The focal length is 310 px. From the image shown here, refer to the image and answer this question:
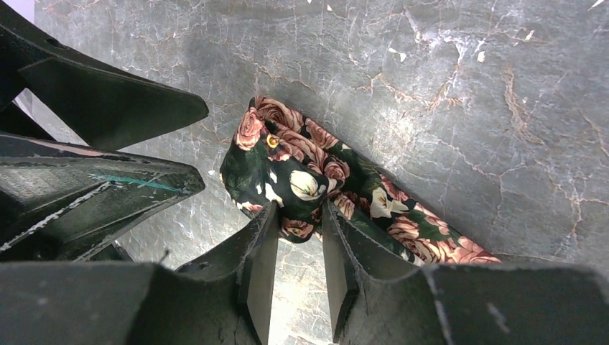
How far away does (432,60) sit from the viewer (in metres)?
0.132

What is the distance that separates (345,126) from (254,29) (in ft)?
0.277

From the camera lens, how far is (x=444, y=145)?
134mm

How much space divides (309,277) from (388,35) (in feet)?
0.455

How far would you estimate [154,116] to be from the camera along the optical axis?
182 mm

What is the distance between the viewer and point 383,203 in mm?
147

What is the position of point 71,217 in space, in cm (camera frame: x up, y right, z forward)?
(-1.8, -9.8, 13.0)

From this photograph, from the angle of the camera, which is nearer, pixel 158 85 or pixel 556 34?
pixel 556 34

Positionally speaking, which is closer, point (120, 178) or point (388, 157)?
point (120, 178)

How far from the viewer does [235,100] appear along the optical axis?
203 mm

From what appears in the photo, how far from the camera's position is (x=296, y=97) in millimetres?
175

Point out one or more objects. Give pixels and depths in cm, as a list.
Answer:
- fabric [302,172]: 13.4 cm

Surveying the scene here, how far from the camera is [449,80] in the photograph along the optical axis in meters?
0.129

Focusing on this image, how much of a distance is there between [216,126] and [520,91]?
175 millimetres

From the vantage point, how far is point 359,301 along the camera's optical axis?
0.056 m

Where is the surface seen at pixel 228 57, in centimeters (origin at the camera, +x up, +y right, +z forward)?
(7.5, -4.9, 20.2)
